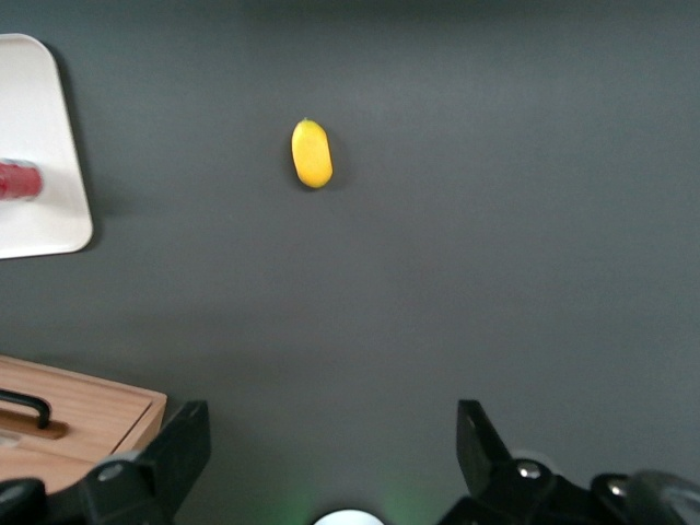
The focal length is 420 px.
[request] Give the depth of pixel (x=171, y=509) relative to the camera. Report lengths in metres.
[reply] 0.114
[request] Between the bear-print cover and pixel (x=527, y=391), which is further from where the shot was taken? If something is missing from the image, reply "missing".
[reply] missing
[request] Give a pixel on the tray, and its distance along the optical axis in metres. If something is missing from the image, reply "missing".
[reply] (x=44, y=209), 0.540 metres
